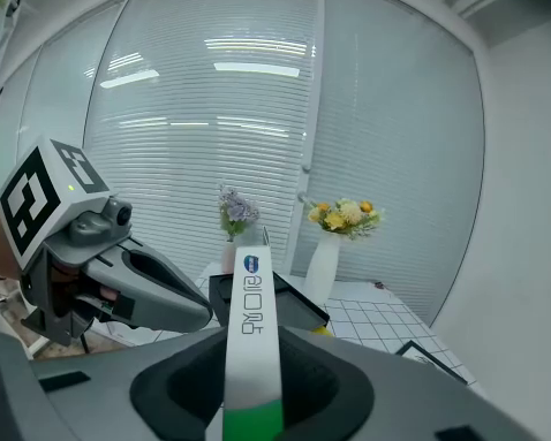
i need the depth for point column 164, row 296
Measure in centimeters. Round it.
about 10 centimeters
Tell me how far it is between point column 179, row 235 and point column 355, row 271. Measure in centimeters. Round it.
about 81 centimeters
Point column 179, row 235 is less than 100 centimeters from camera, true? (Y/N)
Y
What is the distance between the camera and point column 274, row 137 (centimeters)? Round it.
about 65 centimeters
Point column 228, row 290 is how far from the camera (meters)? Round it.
about 0.39 meters
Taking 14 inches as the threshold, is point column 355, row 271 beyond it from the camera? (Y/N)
Y
